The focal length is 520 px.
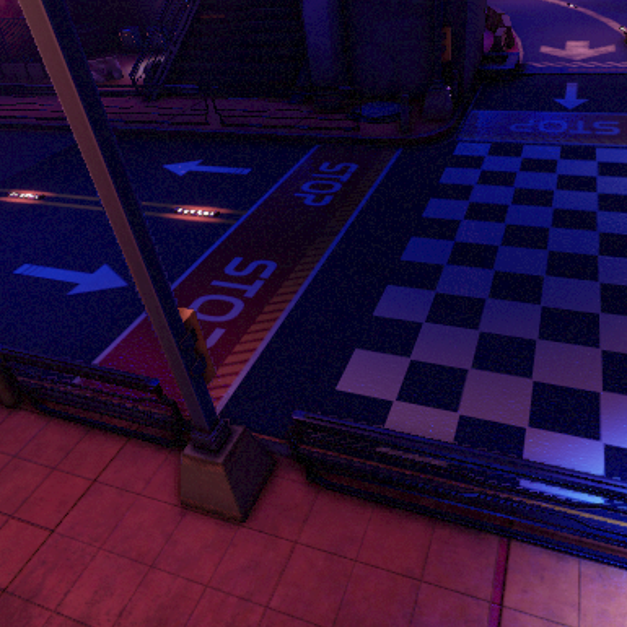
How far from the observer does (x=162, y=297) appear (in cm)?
469

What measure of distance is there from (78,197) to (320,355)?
9805 mm

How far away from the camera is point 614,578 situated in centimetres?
492

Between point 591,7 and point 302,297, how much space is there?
2952cm

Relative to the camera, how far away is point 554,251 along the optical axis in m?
9.82

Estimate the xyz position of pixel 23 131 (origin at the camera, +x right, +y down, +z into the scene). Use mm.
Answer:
(-10742, -6820, 20435)

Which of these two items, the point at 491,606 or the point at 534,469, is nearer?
the point at 534,469

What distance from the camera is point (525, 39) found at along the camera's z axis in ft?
77.6

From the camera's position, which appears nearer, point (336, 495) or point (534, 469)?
point (534, 469)

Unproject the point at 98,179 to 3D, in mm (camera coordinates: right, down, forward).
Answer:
(-1586, -996, 4032)

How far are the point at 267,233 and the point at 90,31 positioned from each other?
81.8 feet

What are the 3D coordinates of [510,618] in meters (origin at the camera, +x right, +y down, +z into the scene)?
(1.89, 2.90, 4.82)

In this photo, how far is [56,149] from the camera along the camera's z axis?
18300 millimetres

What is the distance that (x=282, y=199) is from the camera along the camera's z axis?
43.0ft

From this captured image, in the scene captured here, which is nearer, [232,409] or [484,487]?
[484,487]

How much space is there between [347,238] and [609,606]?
318 inches

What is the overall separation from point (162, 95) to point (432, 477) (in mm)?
20009

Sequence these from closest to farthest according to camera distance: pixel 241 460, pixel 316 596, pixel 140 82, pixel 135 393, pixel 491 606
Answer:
pixel 491 606
pixel 316 596
pixel 241 460
pixel 135 393
pixel 140 82

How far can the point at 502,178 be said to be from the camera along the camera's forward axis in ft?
41.3

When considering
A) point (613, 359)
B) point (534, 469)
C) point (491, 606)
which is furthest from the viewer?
point (613, 359)

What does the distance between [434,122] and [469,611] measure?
14.0 m

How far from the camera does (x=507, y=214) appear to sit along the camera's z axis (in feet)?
36.7

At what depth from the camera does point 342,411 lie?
740 centimetres
